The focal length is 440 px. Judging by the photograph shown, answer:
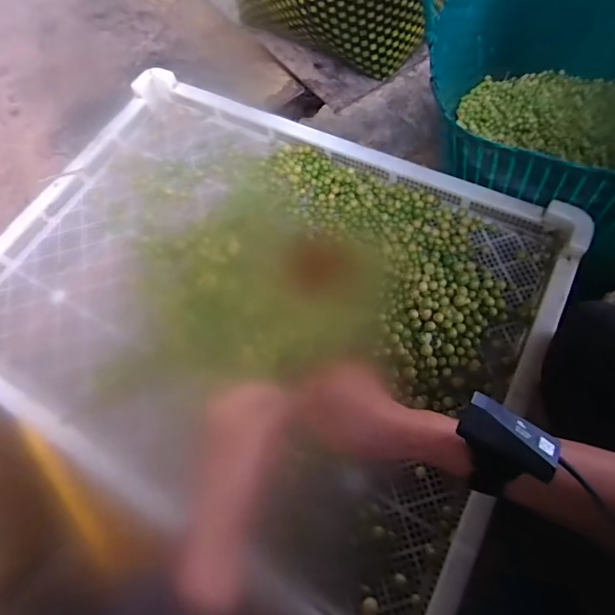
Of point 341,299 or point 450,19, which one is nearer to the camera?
point 341,299

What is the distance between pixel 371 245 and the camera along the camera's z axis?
62.0 cm

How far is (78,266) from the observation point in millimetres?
705

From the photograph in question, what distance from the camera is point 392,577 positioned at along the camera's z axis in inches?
18.98

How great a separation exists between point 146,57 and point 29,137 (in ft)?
1.250

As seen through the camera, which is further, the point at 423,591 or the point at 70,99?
the point at 70,99

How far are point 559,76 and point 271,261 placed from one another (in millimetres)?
814

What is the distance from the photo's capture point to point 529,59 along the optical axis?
897mm

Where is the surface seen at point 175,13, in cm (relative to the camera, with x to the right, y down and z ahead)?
(-40.4, -90.1, 125.2)

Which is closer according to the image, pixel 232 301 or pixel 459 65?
pixel 232 301

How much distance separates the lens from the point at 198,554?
1.242 ft

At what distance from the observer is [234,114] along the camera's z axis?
2.431 ft

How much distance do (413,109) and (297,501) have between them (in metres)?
0.893

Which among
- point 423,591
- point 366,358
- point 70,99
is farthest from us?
point 70,99

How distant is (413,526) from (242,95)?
98.4 cm

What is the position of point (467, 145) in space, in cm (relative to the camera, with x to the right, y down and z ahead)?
(21.8, -22.3, 57.6)

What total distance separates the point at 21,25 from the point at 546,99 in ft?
4.982

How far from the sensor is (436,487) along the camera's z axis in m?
0.480

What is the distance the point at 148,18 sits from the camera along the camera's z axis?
122.5 cm

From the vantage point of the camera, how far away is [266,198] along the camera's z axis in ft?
2.199

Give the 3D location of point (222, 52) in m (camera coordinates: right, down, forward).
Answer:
(-0.238, -0.712, 1.154)

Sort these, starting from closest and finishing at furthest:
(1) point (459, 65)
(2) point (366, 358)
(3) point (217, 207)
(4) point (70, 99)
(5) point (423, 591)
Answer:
(5) point (423, 591), (2) point (366, 358), (3) point (217, 207), (1) point (459, 65), (4) point (70, 99)

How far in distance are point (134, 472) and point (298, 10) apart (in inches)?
36.87
